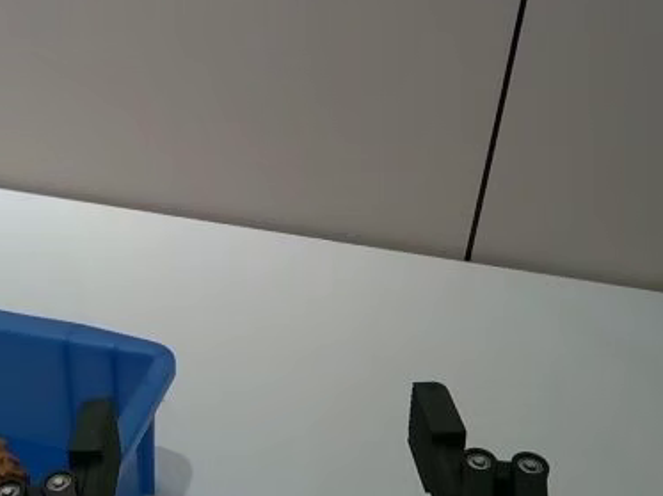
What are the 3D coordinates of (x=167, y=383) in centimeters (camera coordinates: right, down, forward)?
(-7.0, 5.8, 29.5)

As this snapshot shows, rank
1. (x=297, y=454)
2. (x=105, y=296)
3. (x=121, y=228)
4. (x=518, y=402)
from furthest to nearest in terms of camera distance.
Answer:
(x=121, y=228)
(x=105, y=296)
(x=518, y=402)
(x=297, y=454)

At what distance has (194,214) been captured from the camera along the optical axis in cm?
57.7

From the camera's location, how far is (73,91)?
0.537 meters

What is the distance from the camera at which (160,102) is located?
53.4 centimetres

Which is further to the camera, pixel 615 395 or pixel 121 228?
pixel 121 228

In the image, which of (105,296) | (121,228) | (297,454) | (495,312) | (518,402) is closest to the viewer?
(297,454)

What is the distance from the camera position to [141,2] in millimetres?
498

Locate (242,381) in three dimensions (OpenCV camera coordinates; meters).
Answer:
(-0.052, 0.077, 0.406)

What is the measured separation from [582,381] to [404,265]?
0.150m

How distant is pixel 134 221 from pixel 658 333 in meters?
0.389

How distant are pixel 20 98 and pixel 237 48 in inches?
7.49

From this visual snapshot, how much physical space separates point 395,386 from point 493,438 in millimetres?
60

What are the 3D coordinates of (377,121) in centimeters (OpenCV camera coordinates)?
(3.3, -9.3, 52.2)

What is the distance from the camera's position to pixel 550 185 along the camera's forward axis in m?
0.532

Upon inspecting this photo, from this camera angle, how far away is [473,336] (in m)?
0.473

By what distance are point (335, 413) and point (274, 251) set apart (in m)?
0.174

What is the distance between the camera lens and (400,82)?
1.663 feet

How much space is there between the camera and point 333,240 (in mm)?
560

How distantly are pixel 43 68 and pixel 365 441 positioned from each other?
0.379 m

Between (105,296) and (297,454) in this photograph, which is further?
(105,296)

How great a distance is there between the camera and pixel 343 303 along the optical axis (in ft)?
1.600

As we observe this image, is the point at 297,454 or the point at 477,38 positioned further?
the point at 477,38
